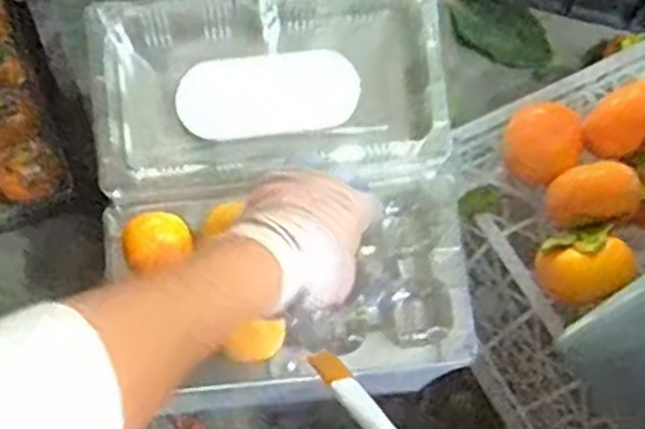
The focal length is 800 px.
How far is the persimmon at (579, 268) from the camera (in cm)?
58.3
